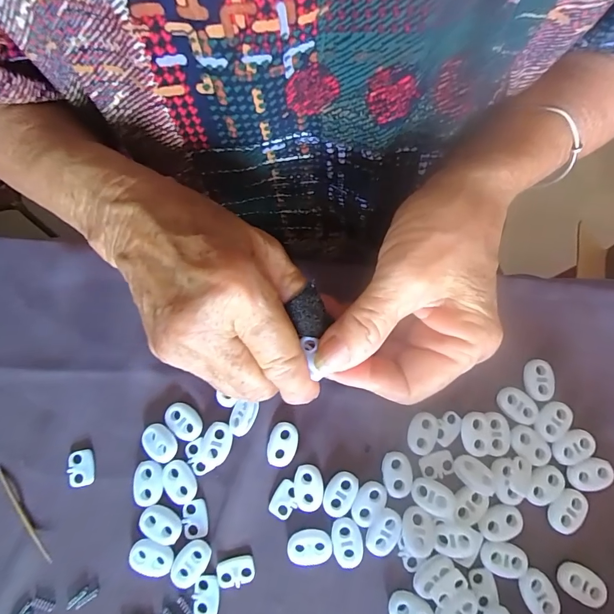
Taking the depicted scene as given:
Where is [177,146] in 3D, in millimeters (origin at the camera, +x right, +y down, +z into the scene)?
(-68, -84, 201)

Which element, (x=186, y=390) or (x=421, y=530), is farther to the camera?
(x=186, y=390)

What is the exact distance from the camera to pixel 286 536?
201 millimetres

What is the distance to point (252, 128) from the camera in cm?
19.0

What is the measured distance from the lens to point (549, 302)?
225mm

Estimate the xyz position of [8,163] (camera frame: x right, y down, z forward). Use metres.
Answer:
(-0.167, -0.080, 0.214)

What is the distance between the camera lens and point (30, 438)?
0.707 ft

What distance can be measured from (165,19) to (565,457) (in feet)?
0.902

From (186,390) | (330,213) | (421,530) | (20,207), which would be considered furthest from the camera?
(20,207)

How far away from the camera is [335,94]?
0.587ft

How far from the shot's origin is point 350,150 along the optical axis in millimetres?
204

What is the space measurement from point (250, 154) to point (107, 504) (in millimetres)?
204

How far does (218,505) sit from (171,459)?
0.035 meters

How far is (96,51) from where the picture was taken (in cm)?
17.7

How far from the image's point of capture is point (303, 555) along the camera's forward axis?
0.194 metres

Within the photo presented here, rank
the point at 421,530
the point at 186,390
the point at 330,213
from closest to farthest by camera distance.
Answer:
the point at 421,530 → the point at 186,390 → the point at 330,213

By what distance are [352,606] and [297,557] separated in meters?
0.037

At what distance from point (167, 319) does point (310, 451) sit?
10.7 cm

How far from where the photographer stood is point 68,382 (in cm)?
22.0

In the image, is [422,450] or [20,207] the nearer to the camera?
[422,450]

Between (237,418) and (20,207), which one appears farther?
(20,207)

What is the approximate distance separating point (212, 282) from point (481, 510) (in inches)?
6.96

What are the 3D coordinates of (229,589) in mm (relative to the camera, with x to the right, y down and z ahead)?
(-39, 143, 194)
